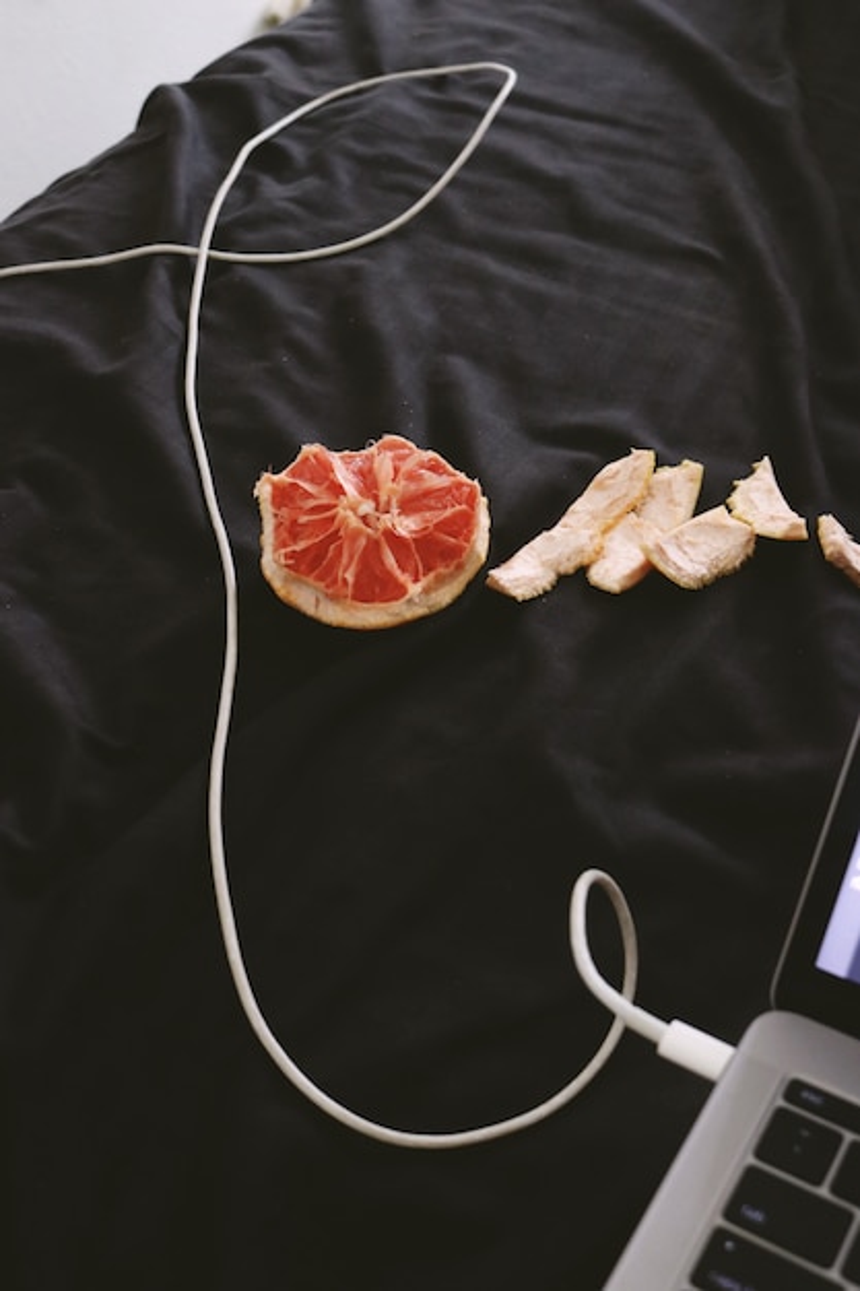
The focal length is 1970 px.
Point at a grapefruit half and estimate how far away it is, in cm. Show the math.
Position in the image: (370, 533)
Opposite edges: (262, 535), (487, 531)
Size in the image = √((487 − 262)² + (535 − 531)²) = 225 px
True size ≈ 10.3 cm
Distance = focal length × true size ÷ size in the image = 1970 × 10.3 ÷ 225 = 90.2 cm
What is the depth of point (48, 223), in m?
1.071
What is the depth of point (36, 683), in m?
0.864
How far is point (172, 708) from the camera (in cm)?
86.5
